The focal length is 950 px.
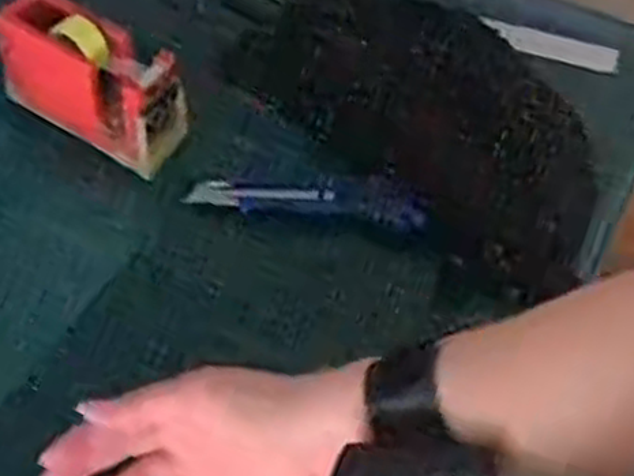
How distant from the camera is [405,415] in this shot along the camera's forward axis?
0.446m

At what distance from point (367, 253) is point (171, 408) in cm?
22.3

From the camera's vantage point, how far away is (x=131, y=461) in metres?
0.516

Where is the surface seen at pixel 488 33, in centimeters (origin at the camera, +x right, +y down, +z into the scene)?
(13.4, -16.0, 75.9)

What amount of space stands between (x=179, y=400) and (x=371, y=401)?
0.097m

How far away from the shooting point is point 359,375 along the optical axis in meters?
0.469

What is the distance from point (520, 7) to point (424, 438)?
18.12 inches

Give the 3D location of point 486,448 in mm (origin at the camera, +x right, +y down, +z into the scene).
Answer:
(74, 92, 420)

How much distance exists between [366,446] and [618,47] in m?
0.466

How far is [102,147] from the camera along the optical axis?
674 mm

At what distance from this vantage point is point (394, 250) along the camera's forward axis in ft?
2.135

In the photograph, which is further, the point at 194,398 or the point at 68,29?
the point at 68,29

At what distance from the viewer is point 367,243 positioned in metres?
0.655

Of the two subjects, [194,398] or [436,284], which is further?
[436,284]

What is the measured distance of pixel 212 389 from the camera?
1.563ft

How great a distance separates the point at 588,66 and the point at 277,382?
16.85 inches

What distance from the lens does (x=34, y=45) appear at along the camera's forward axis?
2.080 feet

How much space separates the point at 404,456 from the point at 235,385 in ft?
0.314

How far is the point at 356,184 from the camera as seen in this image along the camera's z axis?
67.1cm

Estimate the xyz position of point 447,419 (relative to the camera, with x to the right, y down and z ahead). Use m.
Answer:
(0.059, 0.082, 0.433)

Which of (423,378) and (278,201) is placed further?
(278,201)
